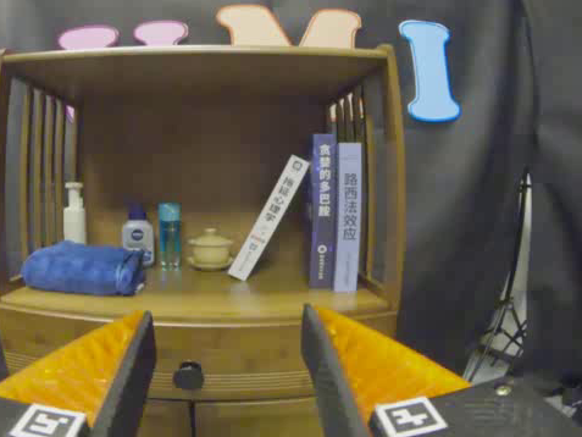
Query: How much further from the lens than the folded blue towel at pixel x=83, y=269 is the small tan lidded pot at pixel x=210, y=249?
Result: approx. 20.6 cm
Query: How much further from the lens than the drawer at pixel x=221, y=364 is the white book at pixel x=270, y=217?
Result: approx. 19.0 cm
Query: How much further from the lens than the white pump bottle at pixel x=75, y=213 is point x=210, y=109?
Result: approx. 12.6 cm
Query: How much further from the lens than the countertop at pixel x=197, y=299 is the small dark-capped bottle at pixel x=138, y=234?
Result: approx. 17.1 cm
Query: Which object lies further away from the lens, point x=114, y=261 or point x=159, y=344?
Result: point x=114, y=261
